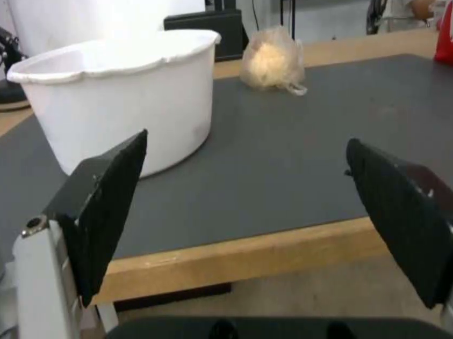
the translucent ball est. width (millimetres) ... 108
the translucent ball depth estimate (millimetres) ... 449
